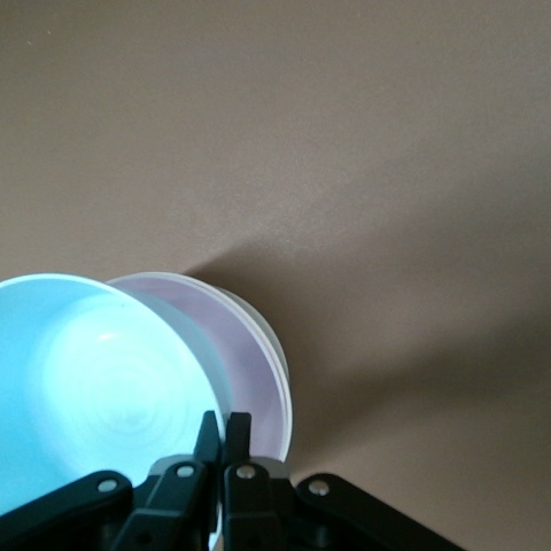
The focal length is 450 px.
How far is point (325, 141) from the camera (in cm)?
21.2
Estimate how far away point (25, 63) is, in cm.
25.8
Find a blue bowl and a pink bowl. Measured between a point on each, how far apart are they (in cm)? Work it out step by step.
Blue bowl: pixel (61, 392), depth ≈ 19.4 cm
Pink bowl: pixel (247, 362), depth ≈ 22.1 cm
Offset in the image plane ≈ 8.1 cm
Depth offset = 22.1 - 19.4 = 2.7 cm
Straight-line distance = √(offset in the image plane² + depth offset²) = √(8.1² + 2.7²) = 8.5 cm
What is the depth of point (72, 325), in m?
0.190
